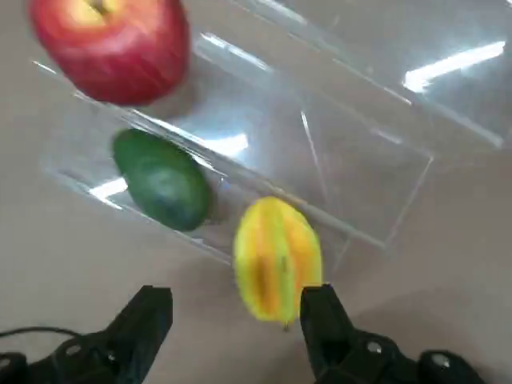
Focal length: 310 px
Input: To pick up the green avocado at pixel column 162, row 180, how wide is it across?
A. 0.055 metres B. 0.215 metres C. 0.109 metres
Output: A.
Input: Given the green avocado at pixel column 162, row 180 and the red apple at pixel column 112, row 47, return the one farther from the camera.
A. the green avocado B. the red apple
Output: A.
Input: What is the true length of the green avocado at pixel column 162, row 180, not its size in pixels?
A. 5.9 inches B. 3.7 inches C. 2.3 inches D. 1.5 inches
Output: B.
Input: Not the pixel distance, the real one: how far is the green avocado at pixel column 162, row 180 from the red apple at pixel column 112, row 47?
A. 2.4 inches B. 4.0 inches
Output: B.
